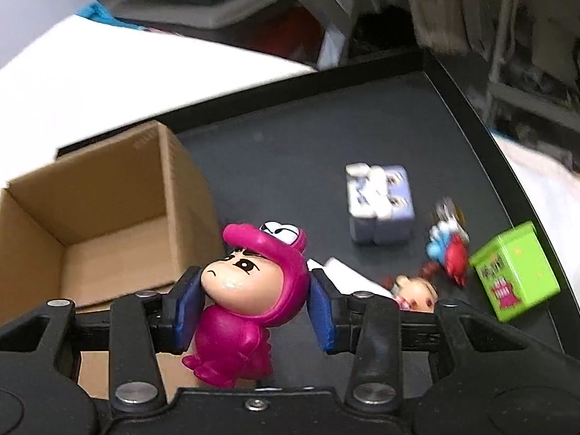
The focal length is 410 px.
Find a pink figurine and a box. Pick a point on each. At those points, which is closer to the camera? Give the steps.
Pink figurine: pixel (258, 287), depth: about 11.6 cm
Box: pixel (514, 270), depth: about 20.7 cm
Comparison: 11.6 < 20.7
Closer: pink figurine
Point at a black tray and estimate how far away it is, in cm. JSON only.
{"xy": [273, 147], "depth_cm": 37.2}
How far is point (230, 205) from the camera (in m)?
0.34
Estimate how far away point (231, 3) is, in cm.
64.8
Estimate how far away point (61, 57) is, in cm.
63.4
